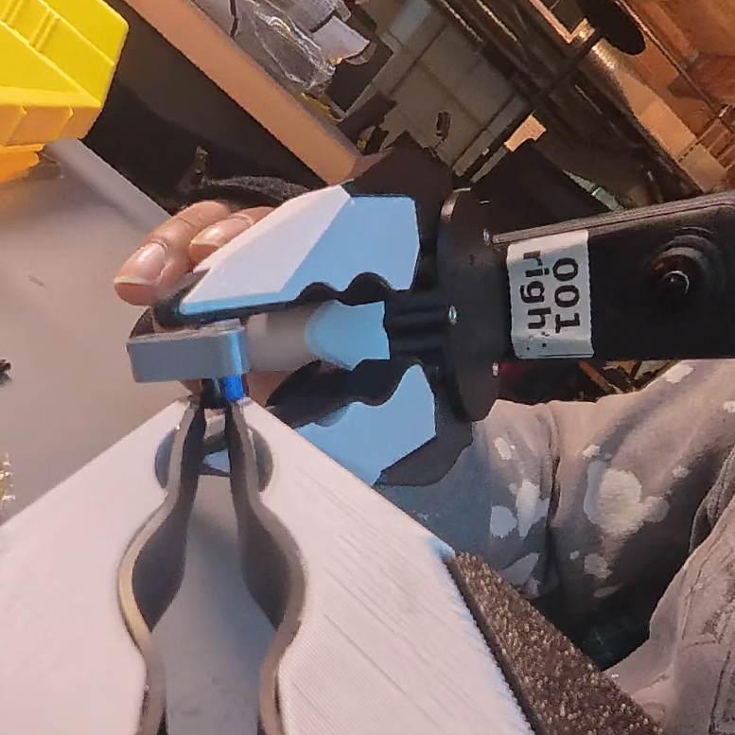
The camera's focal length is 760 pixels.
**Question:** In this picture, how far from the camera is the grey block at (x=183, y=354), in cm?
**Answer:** 14.2

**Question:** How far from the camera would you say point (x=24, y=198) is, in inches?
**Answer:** 18.0

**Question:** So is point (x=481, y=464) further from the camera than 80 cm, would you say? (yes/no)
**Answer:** no

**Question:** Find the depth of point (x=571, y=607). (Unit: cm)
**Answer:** 43.3

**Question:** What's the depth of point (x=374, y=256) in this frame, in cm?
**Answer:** 20.5

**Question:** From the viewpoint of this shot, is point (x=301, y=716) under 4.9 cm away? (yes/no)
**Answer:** no

